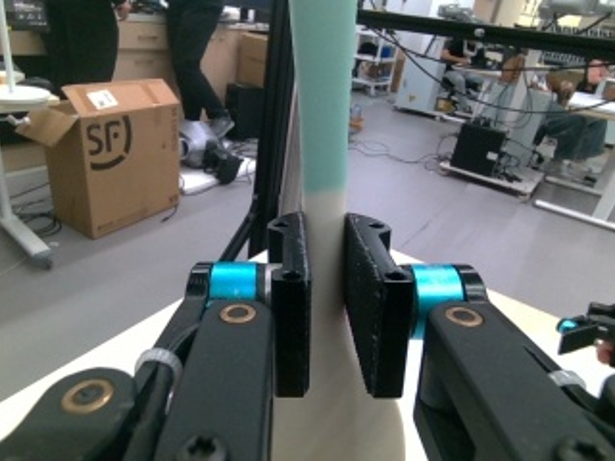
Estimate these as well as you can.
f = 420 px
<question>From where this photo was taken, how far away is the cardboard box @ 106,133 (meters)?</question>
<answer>Depth: 1.68m.</answer>
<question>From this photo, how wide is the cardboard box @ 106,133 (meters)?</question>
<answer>About 0.61m.</answer>
